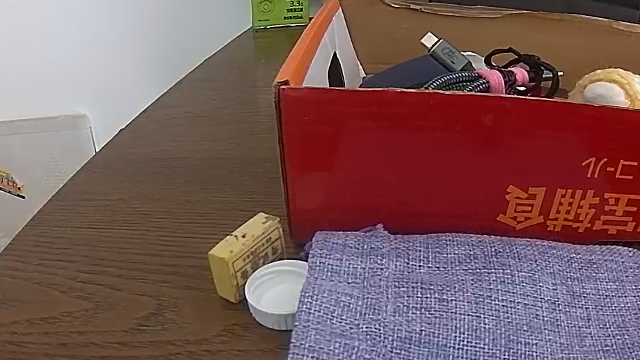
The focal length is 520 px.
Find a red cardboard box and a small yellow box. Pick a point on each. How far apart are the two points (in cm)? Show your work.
Red cardboard box: pixel (408, 161), depth ≈ 19.1 cm
Small yellow box: pixel (257, 242), depth ≈ 18.9 cm
Offset across the image ≈ 6.4 cm
Depth offset = 19.1 - 18.9 = 0.2 cm
Distance = √(offset across the image² + depth offset²) = √(6.4² + 0.2²) = 6.4 cm
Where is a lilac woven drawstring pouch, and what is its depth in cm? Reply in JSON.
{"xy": [423, 340], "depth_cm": 16.2}
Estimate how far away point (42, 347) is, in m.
0.165
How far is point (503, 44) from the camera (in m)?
0.376
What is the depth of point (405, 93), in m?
0.174
